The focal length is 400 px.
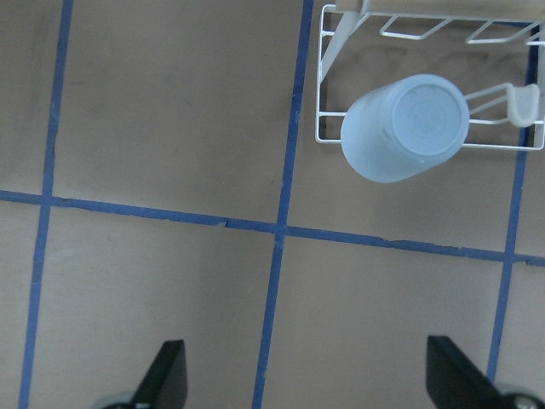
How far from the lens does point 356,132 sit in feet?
0.953

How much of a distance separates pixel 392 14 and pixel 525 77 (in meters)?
0.252

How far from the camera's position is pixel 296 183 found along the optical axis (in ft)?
1.319

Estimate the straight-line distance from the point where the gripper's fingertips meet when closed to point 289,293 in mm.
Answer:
249

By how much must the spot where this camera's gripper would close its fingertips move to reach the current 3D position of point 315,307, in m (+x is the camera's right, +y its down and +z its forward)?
(0.031, 0.048, 0.247)

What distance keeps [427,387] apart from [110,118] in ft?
1.204

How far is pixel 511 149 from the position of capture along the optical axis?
40.3cm

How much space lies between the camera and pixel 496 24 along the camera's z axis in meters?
0.398

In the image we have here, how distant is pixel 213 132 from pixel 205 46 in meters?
0.085

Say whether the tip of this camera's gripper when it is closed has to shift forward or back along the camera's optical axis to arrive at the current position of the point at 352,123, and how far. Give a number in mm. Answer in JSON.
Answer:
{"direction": "forward", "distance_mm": 139}

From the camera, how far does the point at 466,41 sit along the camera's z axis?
398 mm

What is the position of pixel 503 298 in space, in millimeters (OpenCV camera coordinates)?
(239, 98, 411)

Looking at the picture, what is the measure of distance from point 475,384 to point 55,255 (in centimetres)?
40.2

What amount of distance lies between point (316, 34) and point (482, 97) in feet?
0.591

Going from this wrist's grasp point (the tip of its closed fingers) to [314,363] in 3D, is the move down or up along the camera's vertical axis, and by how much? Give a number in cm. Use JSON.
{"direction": "down", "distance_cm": 10.7}

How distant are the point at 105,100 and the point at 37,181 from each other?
105 millimetres

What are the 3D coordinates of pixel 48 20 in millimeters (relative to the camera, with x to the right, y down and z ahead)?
(-224, -182, 391)

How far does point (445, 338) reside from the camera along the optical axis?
14.2 cm

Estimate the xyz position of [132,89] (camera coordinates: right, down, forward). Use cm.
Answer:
(-14.2, -11.5, 39.5)

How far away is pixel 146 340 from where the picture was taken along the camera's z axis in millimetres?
406

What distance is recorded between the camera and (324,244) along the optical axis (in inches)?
15.95

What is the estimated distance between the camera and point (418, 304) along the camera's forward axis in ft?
1.342
